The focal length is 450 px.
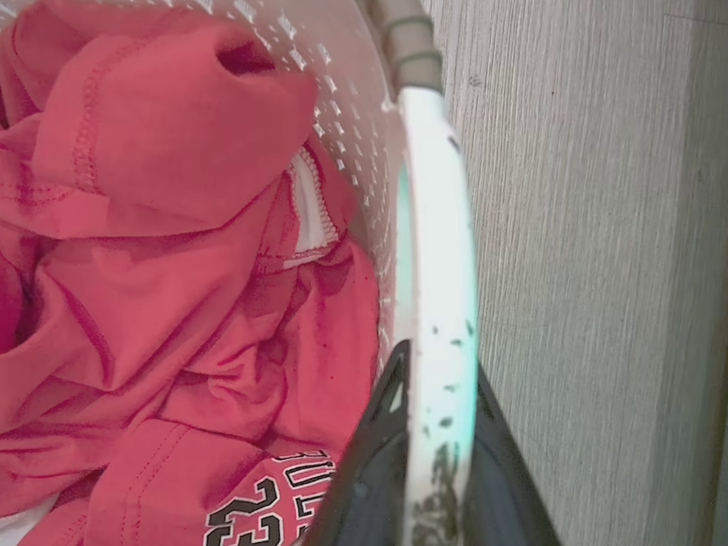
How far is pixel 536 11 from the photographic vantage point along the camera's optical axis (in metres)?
0.233

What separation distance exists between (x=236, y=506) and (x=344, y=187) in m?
0.128

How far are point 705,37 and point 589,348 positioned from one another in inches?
7.09

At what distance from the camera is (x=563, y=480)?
0.734 feet

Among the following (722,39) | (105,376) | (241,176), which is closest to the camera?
(241,176)

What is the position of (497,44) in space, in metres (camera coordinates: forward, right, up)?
(0.235, 0.071, 0.123)

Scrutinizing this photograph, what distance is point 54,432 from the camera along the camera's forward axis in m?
0.192

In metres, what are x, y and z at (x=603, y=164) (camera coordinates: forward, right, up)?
(0.226, 0.128, 0.058)

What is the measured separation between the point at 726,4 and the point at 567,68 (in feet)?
0.315

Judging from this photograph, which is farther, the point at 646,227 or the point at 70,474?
the point at 646,227

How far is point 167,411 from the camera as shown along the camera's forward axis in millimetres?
186

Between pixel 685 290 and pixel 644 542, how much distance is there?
13.6 cm

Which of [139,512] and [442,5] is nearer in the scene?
[139,512]

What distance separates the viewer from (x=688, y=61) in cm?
21.9

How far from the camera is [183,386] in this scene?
7.43 inches

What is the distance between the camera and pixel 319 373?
7.53 inches

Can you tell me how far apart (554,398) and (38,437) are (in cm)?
22.8

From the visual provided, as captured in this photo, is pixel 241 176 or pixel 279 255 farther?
pixel 279 255

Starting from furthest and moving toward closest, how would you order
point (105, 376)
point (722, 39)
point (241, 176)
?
1. point (722, 39)
2. point (105, 376)
3. point (241, 176)

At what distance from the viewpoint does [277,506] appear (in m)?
0.174

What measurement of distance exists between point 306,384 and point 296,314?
0.030m

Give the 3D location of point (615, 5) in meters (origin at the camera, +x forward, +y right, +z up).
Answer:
(0.227, 0.135, 0.145)

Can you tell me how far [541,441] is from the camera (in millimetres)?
226
